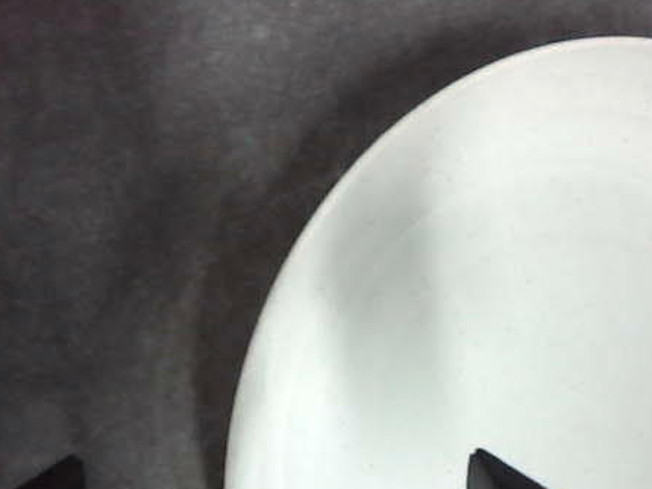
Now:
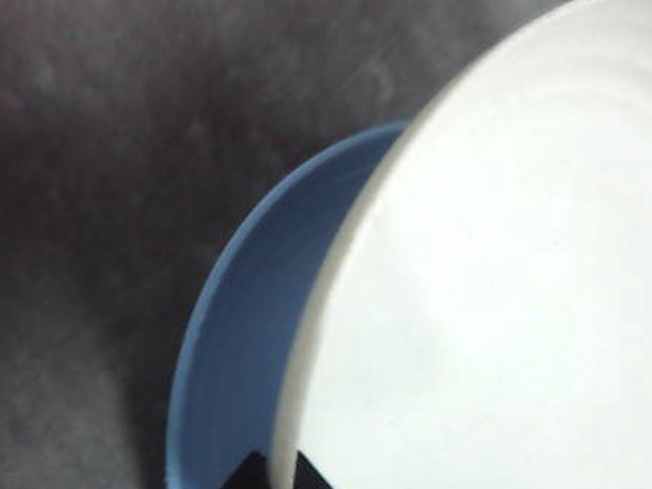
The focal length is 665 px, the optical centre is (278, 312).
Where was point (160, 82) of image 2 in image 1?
out of view
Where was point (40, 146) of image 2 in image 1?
out of view
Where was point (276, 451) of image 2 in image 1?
moved
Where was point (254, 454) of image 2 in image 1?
on the gripper
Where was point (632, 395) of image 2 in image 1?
out of view
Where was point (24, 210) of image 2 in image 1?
out of view
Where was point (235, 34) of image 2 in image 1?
out of view
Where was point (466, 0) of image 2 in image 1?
out of view
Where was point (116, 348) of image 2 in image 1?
out of view
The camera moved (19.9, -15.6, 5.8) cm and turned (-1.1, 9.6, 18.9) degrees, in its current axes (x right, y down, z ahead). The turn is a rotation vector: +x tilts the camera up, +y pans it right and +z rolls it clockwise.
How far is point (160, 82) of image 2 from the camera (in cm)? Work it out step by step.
Match in image 1: out of view, so can't triangulate
Depth by eye ≈ 19.9 cm
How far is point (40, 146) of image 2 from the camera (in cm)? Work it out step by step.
Match in image 1: out of view, so can't triangulate
Depth by eye ≈ 18.4 cm
